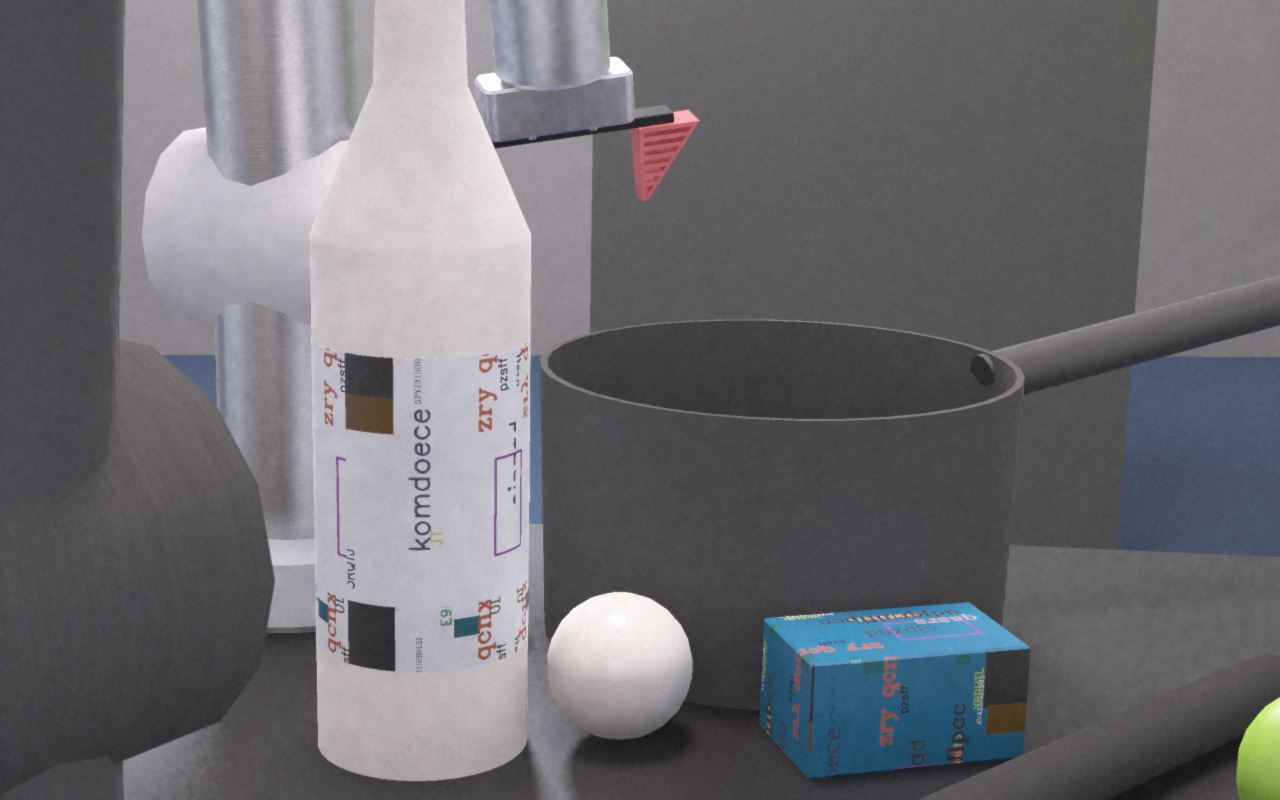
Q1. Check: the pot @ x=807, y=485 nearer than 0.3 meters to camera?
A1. No.

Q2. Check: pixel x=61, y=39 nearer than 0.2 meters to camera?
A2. No.

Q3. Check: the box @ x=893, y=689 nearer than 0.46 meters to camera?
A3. No.

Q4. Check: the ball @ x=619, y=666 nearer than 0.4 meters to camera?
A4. No.

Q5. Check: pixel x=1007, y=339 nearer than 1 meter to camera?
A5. No.

